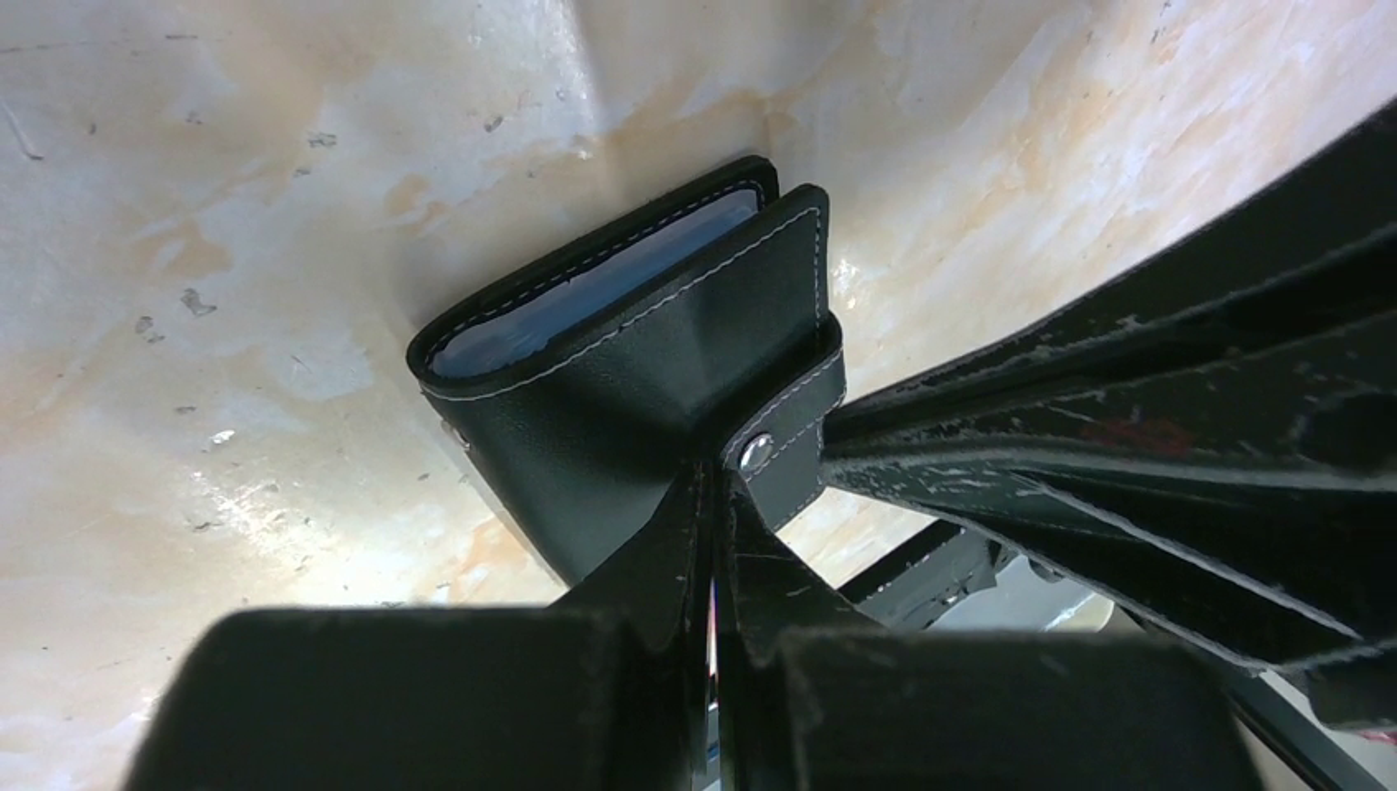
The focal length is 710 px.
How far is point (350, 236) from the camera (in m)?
0.10
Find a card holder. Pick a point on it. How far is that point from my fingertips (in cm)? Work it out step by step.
Where the fingertips would meet: pixel (710, 488), depth ≈ 14.9 cm
Card holder: pixel (643, 355), depth ≈ 12.4 cm
Forward = object depth − fingertip depth = 12.4 − 14.9 = -2.5 cm
Right of the fingertips ≈ -1.2 cm
Down from the fingertips ≈ -2.6 cm
Total distance = √(forward² + right² + down²) = √((-2.5)² + (-1.2)² + (-2.6)²) = 3.8 cm
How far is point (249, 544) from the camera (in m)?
0.13
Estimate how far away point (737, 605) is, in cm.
8.0
